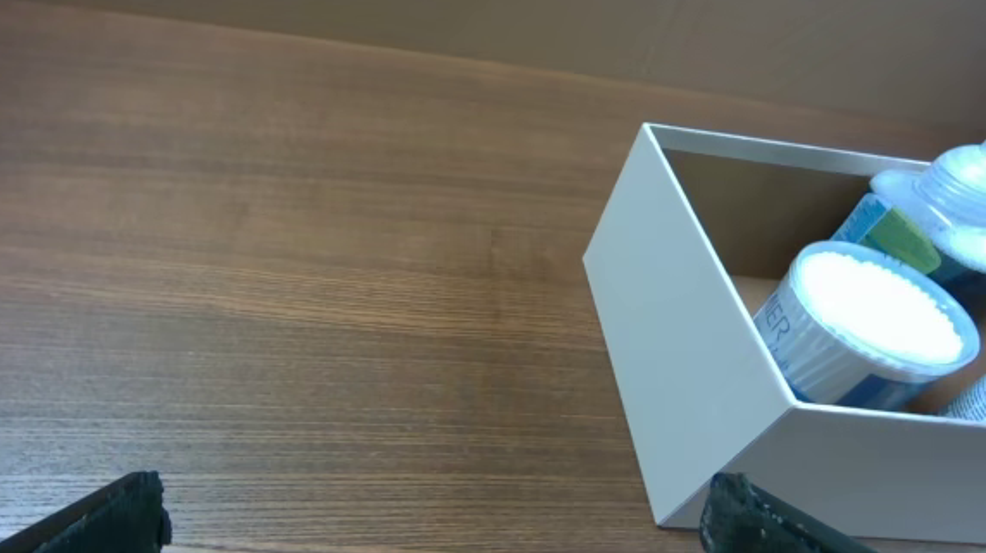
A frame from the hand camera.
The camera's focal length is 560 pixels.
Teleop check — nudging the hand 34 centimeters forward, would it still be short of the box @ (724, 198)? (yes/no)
no
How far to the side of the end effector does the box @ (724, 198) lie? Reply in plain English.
17 centimeters right to line up with the box @ (724, 198).
